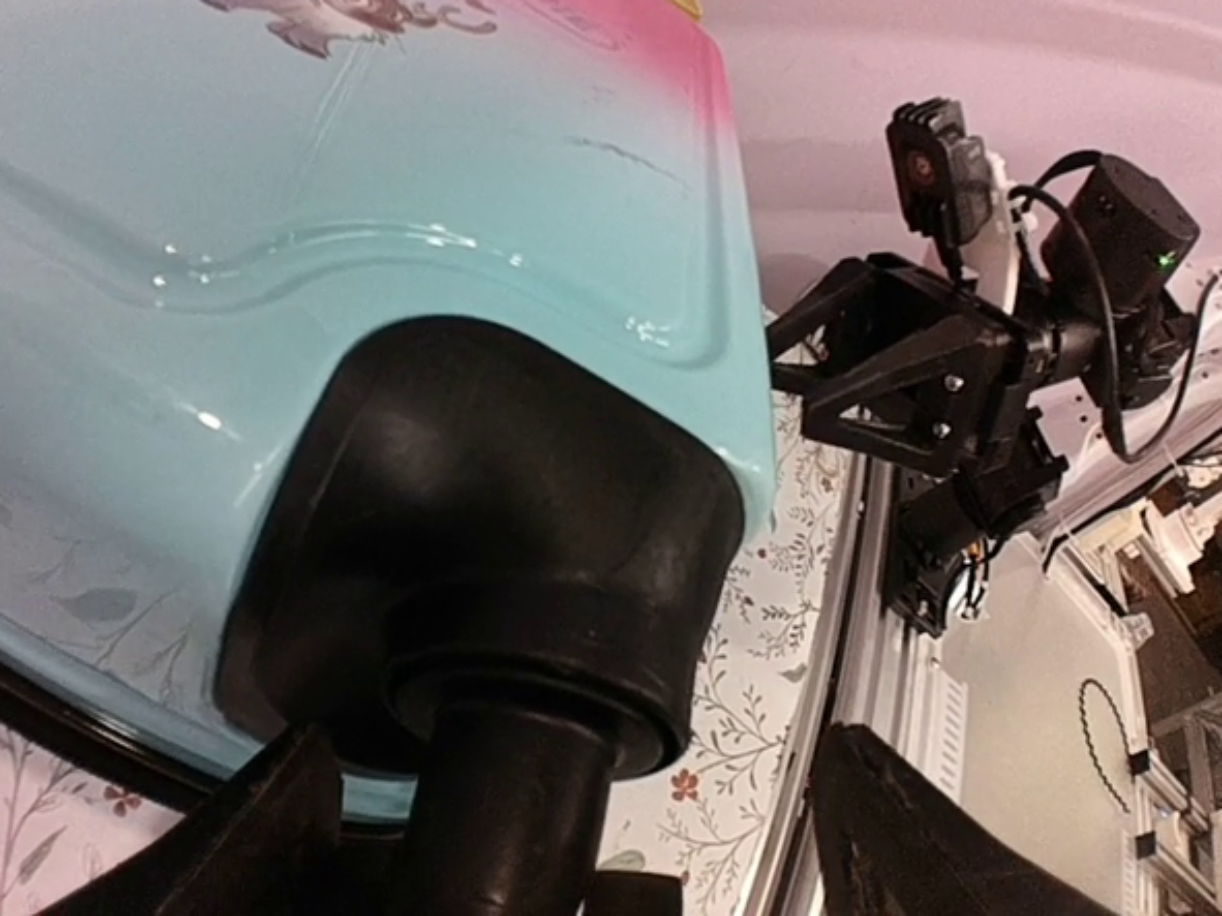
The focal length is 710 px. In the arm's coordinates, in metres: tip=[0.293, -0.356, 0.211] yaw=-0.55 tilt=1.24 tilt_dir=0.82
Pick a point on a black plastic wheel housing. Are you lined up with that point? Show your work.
Black plastic wheel housing: at (501, 546)
Going straight down, the gripper lands at: (579, 767)
Gap right in the picture ≈ -0.023 m
Gap up in the picture ≈ 0.020 m
Picture right, in the arm's axes = (cos(yaw), sin(yaw)) = (cos(-0.55), sin(-0.55)) = (0.853, -0.523)
Picture up, in the arm's axes = (-sin(yaw), cos(yaw)) = (0.523, 0.853)
Move = gap right · picture right + gap up · picture up = -0.023 · (0.853, -0.523) + 0.020 · (0.523, 0.853) = (-0.009, 0.029) m
Goal = tip + move = (0.293, -0.356) + (-0.009, 0.029) = (0.284, -0.327) m
Distance to move = √((-0.009)² + 0.029²) = 0.030 m
Lined up (within 0.02 m)? 0.030 ≥ 0.02, so no
